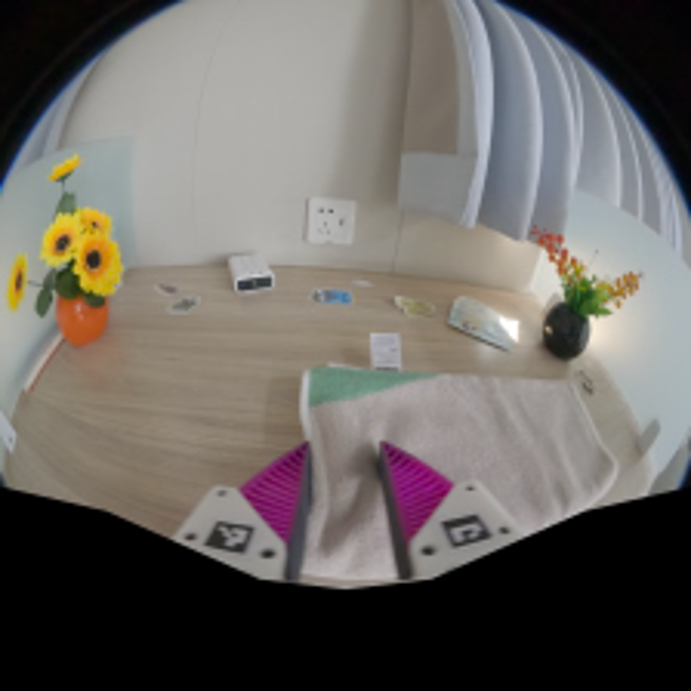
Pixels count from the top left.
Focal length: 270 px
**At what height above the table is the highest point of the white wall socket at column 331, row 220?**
13.4 cm

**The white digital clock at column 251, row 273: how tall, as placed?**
2.7 cm

